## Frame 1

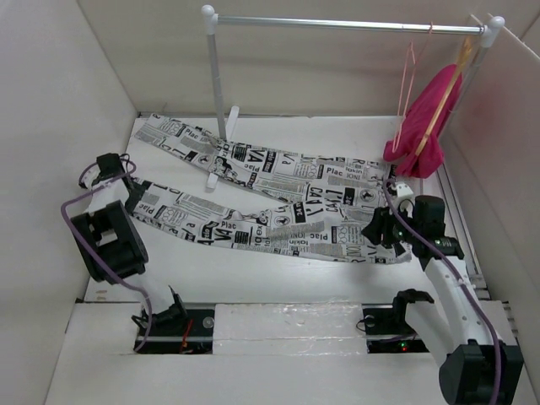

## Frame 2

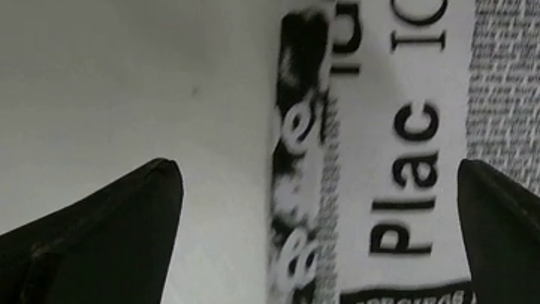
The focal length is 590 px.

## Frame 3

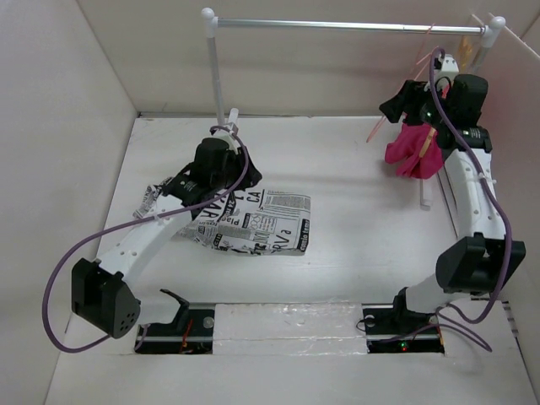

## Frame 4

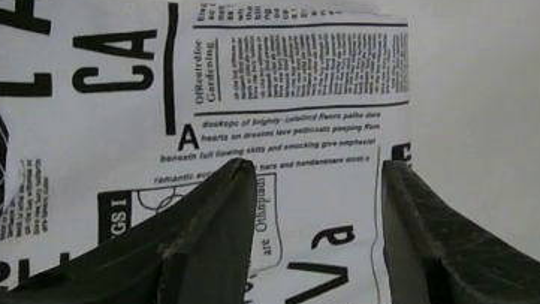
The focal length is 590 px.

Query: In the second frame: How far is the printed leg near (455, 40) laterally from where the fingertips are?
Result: right: 4.0 centimetres
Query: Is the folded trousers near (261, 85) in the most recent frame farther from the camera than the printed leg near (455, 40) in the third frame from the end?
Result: yes
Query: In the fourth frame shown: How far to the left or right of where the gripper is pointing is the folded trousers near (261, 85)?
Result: left: 3.8 centimetres
